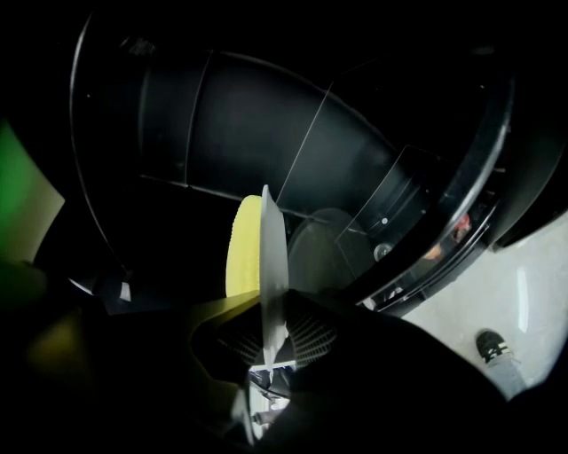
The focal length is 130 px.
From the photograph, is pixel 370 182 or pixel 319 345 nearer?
pixel 319 345

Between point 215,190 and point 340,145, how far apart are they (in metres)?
0.28

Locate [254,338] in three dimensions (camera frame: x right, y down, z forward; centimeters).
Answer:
(-2.0, 7.4, 7.2)

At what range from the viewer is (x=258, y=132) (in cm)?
21.5

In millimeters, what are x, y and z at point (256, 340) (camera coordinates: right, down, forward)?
(-19, 77, 73)

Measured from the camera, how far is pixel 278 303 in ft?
0.31

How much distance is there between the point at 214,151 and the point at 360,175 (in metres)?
0.32

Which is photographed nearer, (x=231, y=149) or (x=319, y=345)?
(x=319, y=345)

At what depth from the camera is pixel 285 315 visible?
0.337ft

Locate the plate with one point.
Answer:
(271, 258)

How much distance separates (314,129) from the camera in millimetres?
218

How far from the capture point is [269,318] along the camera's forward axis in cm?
8.2

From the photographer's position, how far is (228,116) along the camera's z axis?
19.0 cm

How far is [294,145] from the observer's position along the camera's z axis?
0.24m

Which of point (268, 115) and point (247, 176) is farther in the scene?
point (247, 176)

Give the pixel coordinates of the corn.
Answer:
[240, 249]

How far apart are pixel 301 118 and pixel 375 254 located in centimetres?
38.5

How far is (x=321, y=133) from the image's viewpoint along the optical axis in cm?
22.3

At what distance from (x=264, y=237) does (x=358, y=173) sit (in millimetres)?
291
